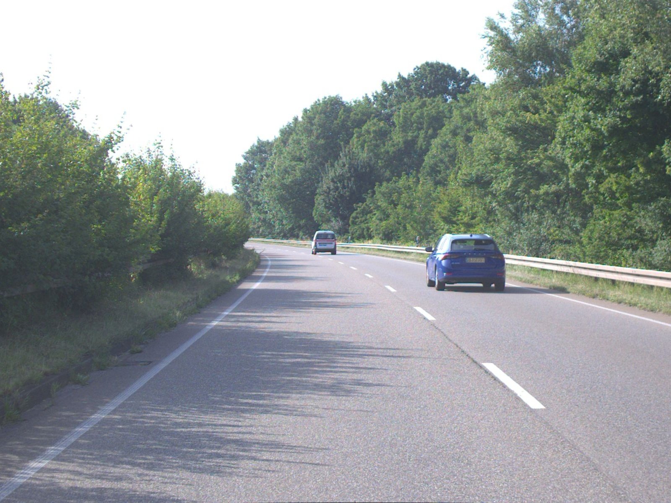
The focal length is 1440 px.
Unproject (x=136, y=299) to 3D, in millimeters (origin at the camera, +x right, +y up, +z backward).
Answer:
(-3496, -833, -25290)

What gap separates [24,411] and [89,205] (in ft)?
21.4

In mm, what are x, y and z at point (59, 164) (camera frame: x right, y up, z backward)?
(-3446, 1078, -17980)

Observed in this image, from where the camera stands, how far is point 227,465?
30.6 feet

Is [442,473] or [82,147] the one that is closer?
[442,473]

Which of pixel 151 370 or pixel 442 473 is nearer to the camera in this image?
pixel 442 473

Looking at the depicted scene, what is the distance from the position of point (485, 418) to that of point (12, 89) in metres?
7.69

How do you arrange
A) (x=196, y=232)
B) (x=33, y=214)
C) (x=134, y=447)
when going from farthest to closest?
1. (x=196, y=232)
2. (x=33, y=214)
3. (x=134, y=447)

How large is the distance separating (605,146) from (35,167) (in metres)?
25.3

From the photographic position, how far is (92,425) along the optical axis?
1124 centimetres

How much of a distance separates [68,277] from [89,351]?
230cm

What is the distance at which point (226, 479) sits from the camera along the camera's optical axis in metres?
8.92

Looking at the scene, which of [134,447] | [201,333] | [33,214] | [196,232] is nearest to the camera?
[134,447]

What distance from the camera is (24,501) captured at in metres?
8.12

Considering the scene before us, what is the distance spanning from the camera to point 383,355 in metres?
17.4

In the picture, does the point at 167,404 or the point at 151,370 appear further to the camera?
the point at 151,370

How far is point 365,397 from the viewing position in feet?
43.1

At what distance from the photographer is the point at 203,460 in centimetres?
955

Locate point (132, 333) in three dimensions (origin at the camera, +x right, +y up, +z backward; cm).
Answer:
(-259, -105, -1838)

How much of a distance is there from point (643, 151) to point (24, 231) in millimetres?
25040

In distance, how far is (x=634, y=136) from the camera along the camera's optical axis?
3796 cm

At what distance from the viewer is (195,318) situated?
78.8ft

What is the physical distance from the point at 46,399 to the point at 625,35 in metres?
26.2
